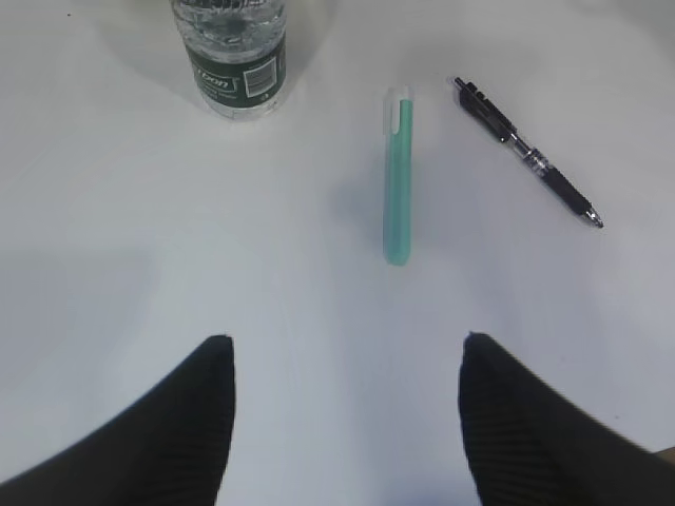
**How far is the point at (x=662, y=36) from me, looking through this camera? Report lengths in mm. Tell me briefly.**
Approximately 410 mm.

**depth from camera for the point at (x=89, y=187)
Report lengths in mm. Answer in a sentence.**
Its depth is about 342 mm.

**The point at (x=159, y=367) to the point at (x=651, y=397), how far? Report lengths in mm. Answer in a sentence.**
My estimate is 322 mm.

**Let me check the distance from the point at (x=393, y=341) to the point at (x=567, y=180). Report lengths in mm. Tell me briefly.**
Around 173 mm, point to point.

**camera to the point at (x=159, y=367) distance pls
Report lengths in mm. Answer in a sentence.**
Its depth is about 323 mm.

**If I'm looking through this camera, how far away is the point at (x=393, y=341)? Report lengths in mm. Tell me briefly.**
340 mm, roughly.

